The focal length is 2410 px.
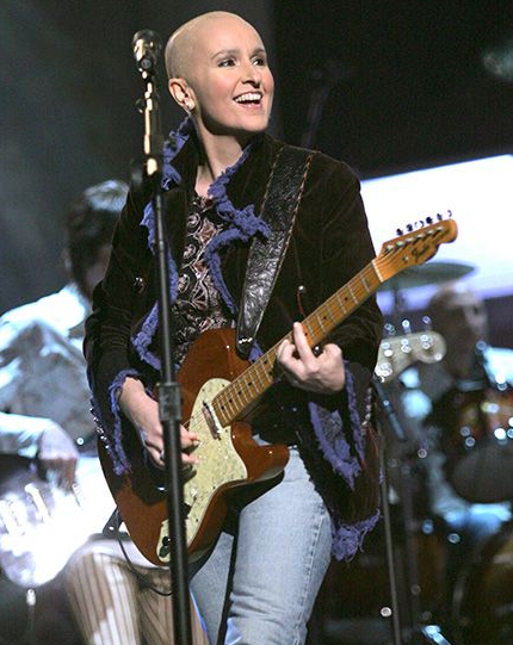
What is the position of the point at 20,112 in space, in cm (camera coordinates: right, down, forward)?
(-112, -100, 1144)

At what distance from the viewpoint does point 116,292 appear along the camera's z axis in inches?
234

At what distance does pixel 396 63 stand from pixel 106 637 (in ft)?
22.3

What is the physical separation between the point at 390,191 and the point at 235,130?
27.1 ft

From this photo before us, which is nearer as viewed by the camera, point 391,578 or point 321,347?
point 321,347

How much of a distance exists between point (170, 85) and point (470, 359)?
6.12 m

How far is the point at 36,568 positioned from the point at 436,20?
18.6ft

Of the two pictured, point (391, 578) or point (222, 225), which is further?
point (391, 578)

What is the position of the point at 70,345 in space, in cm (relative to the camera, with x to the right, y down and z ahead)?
(-66, 8, 857)

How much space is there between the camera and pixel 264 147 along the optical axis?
18.7ft

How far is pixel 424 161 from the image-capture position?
44.4 feet

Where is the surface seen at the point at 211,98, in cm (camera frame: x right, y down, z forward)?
(-10, -52, 562)

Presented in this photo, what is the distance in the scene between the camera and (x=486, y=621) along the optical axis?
11.2 metres

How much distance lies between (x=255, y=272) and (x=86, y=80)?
22.8 feet

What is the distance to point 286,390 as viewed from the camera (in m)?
5.16

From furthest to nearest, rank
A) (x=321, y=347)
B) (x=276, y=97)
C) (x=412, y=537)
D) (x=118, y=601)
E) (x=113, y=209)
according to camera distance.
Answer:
(x=276, y=97) > (x=412, y=537) > (x=113, y=209) > (x=118, y=601) > (x=321, y=347)

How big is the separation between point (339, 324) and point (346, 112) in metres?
8.57

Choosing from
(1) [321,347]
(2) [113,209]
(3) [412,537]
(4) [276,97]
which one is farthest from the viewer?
(4) [276,97]

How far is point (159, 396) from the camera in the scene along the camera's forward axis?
4.65 metres

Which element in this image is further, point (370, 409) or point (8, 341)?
point (8, 341)

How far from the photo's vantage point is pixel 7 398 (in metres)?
8.61

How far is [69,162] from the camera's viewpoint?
1184 cm

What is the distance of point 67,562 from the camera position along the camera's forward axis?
25.2ft
